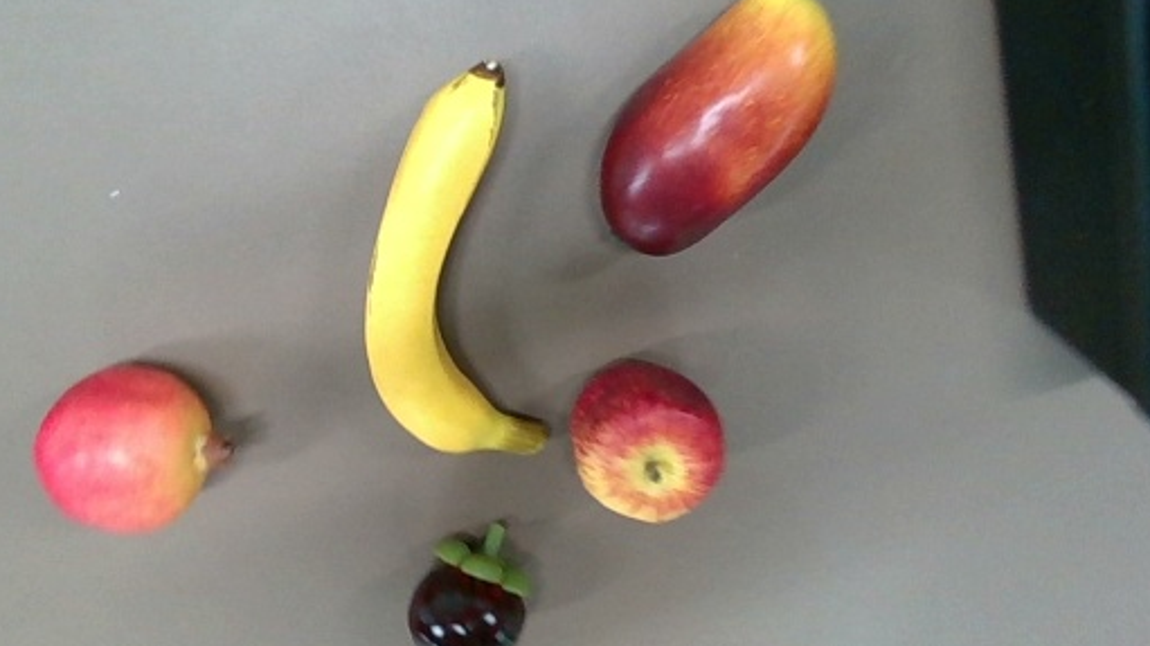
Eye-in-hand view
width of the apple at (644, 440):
7.4 centimeters.
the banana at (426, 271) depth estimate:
38.8 centimeters.
